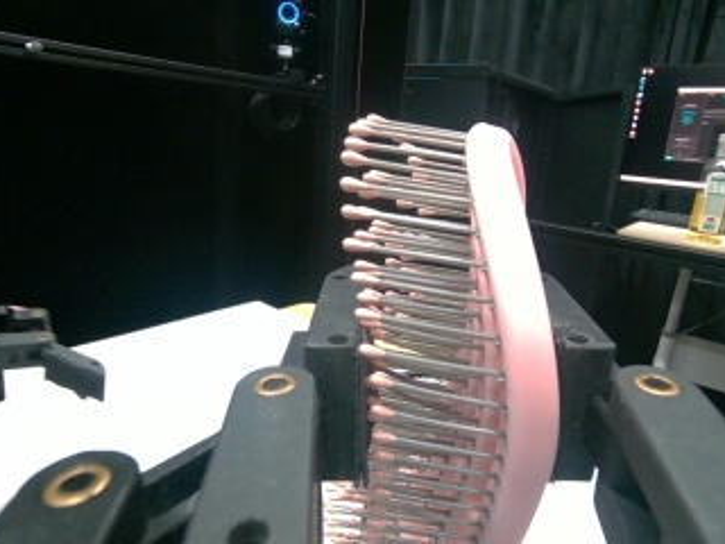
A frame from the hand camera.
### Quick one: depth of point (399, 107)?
Point (399, 107) appears at a camera distance of 1.399 m.

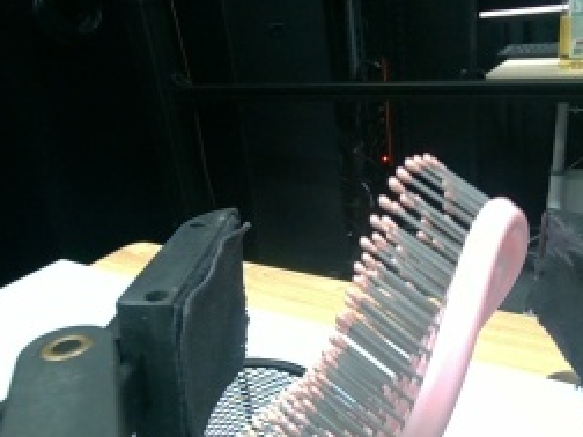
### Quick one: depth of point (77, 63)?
Point (77, 63) appears at a camera distance of 1.315 m.

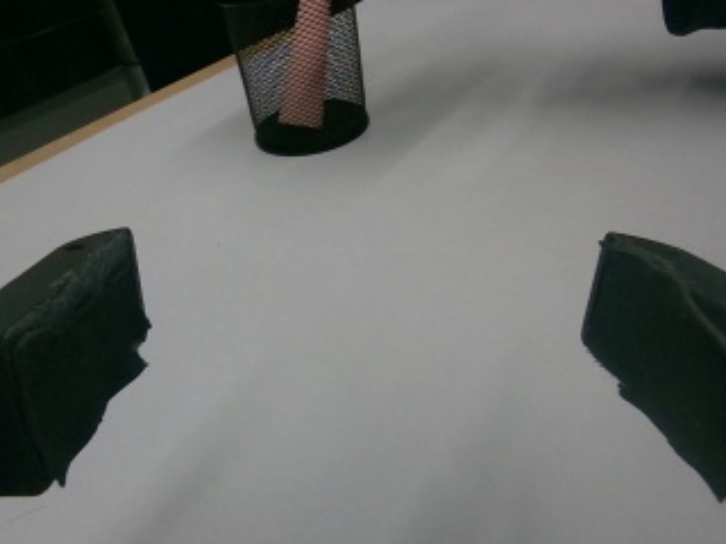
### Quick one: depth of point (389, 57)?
Point (389, 57) appears at a camera distance of 0.464 m.

